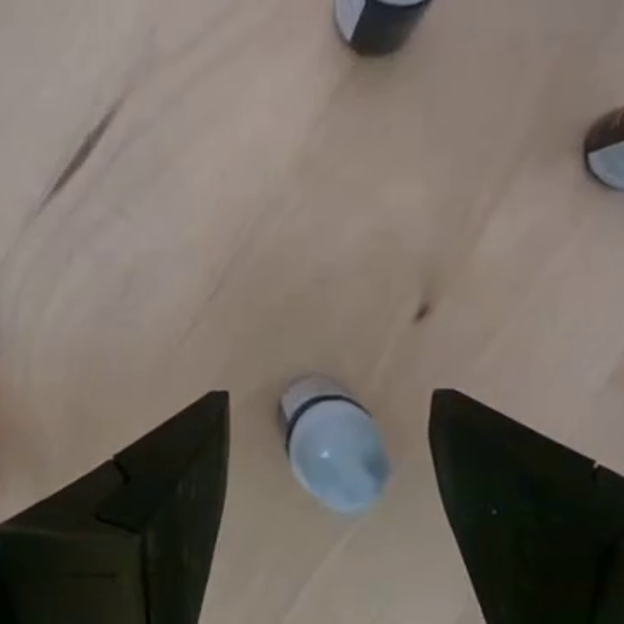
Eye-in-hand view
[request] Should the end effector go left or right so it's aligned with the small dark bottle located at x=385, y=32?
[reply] Right
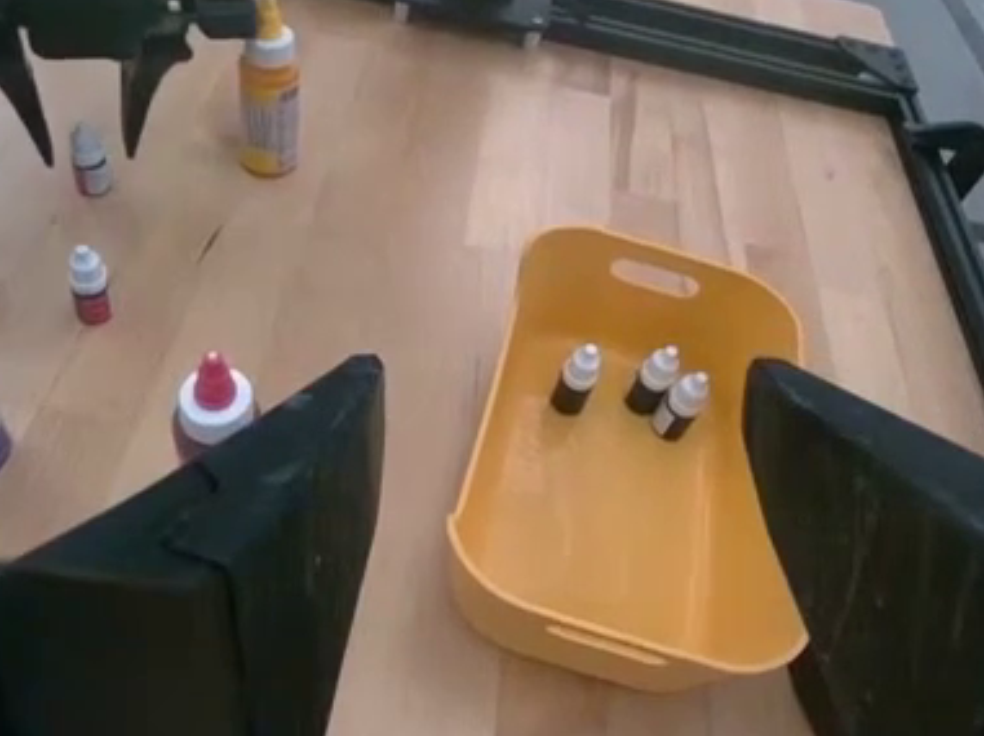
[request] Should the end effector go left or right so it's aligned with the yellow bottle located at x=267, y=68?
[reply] Left
